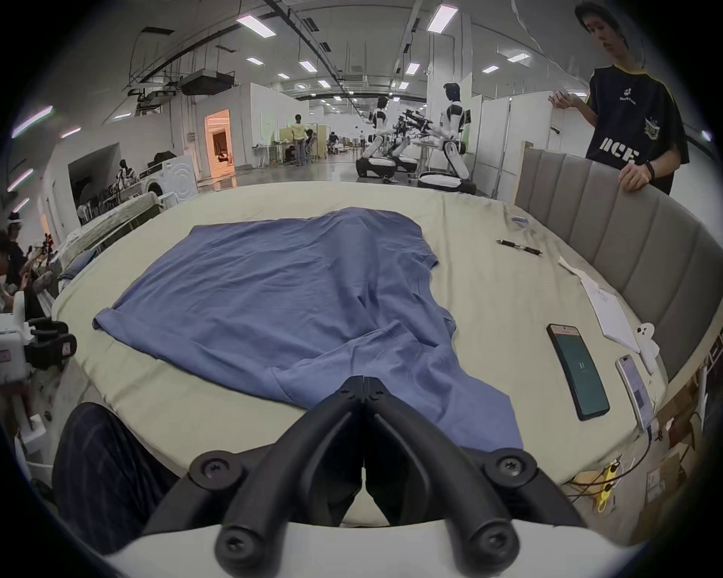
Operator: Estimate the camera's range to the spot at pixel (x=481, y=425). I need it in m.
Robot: 0.155m.
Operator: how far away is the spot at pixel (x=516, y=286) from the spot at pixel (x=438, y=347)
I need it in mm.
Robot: 247mm.
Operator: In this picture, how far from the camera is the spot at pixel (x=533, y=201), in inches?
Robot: 29.3in.
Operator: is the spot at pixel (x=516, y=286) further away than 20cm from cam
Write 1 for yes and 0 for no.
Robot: 1
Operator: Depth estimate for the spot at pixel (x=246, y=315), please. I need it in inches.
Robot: 10.3in.
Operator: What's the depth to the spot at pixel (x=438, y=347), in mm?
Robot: 225mm.
